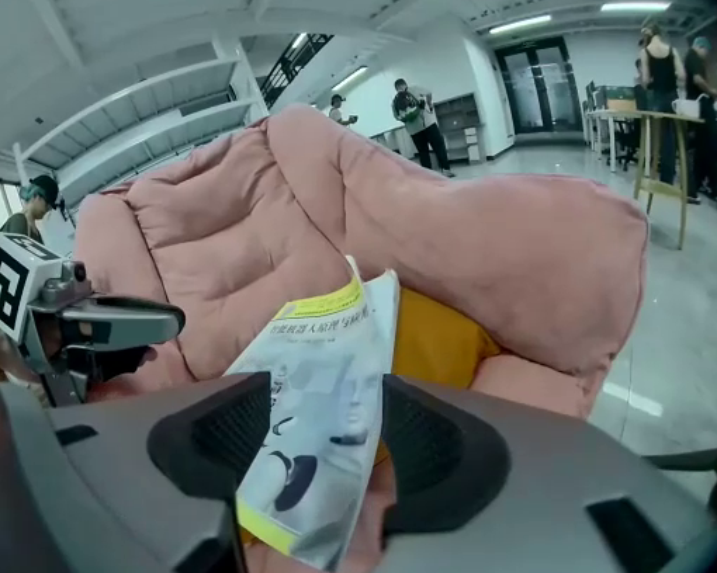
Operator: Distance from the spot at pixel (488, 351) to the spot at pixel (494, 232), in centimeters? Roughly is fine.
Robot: 12
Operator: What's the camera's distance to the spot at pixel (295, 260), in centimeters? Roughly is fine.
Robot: 40
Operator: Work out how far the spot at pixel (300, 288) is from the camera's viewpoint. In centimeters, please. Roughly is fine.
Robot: 38
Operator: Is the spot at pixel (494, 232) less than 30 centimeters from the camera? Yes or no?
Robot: Yes
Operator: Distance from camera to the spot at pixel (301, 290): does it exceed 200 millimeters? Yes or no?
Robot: Yes
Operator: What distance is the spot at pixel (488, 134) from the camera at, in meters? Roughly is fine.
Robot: 3.12
